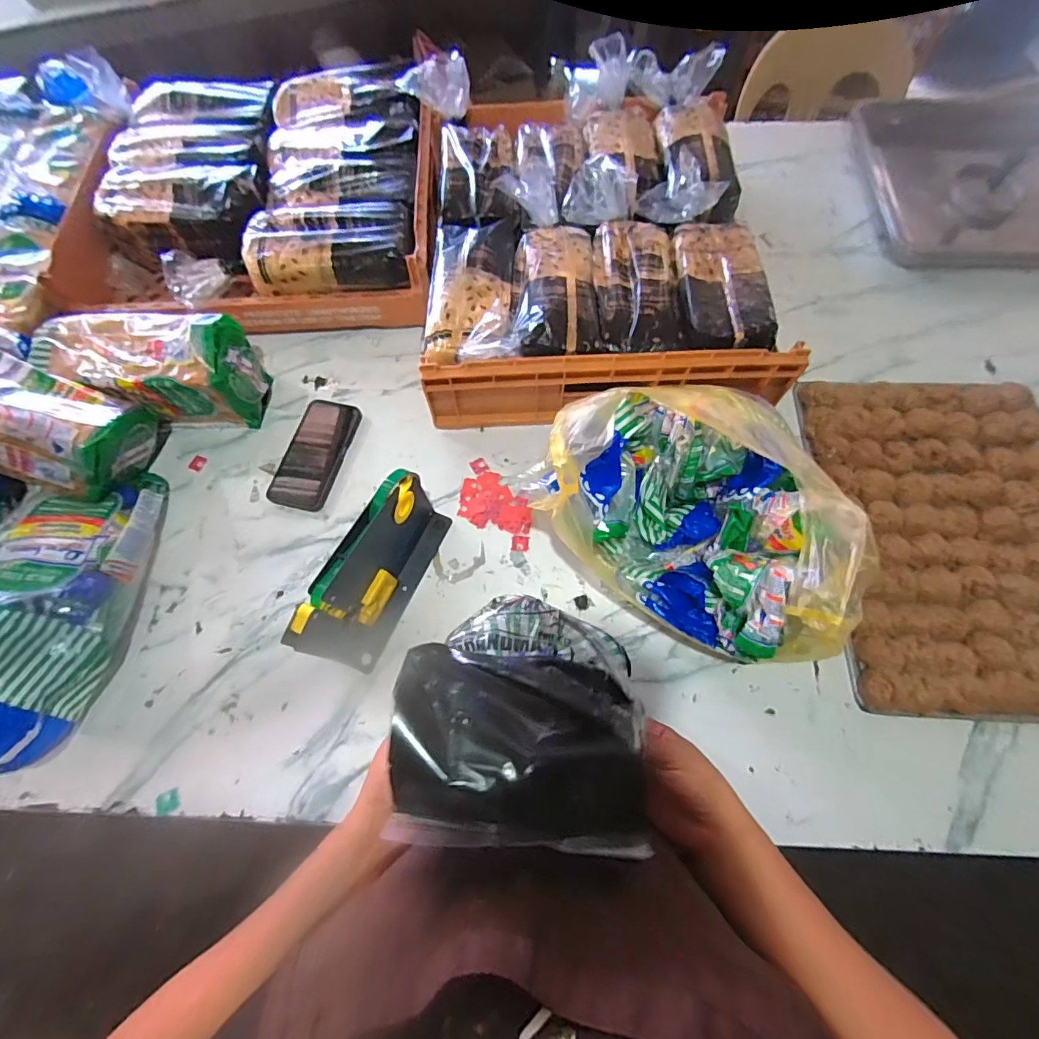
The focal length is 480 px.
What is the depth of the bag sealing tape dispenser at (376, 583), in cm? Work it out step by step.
Edges: (419, 476), (319, 657)
Real size ≈ 23.2 cm
Apparent size = √((419 − 319)² + (657 − 476)²) = 207 px
Depth = focal length × real size ÷ apparent size = 480 × 23.2 ÷ 207 = 53.8 cm
